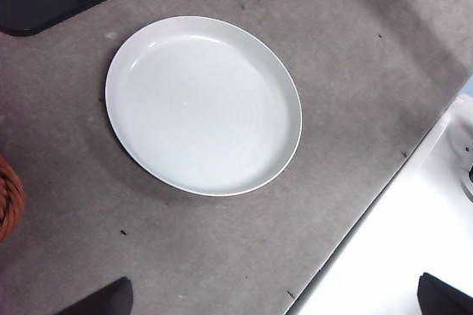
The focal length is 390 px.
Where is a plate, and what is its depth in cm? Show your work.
Position in the image: (203, 103)
Opposite edges: (106, 106), (300, 106)
Apparent size = 300 - 106 = 194 px
True size ≈ 18.9 cm
Depth = focal length × true size / apparent size = 390 × 18.9 / 194 = 38.0 cm
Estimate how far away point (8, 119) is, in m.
0.318
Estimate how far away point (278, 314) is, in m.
0.355
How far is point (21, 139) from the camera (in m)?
0.318
